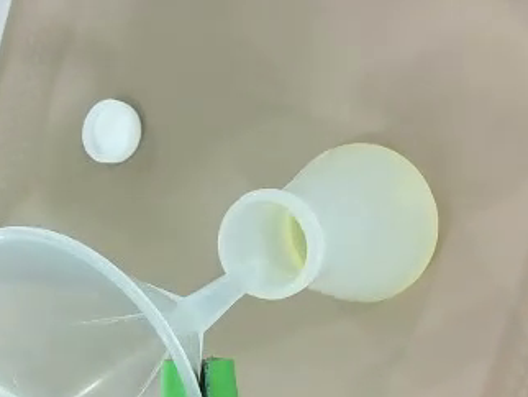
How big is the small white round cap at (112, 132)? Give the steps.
True size ≈ 5.4 cm
Endpoints: (112, 99), (112, 163)
Size in pixels = 163 - 99 = 64 px
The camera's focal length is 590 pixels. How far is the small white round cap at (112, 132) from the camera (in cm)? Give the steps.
Distance = focal length · true size / size in pixels = 590 · 5.4 / 64 = 49.8 cm
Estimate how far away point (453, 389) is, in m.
0.365
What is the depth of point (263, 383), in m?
0.435
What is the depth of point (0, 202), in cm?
56.8
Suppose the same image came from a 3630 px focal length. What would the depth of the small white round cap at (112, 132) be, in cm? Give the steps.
Distance = focal length · true size / size in pixels = 3630 · 5.4 / 64 = 306.3 cm
